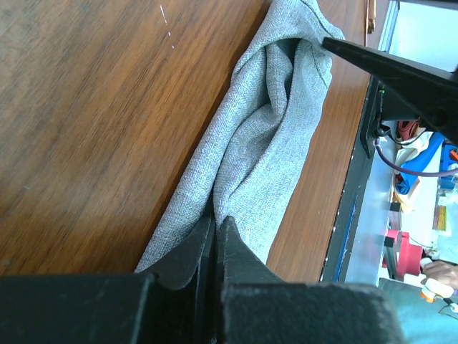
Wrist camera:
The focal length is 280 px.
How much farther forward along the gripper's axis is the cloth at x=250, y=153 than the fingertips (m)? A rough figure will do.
About 0.03 m.
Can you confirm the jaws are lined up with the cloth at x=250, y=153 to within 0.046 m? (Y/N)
Y.
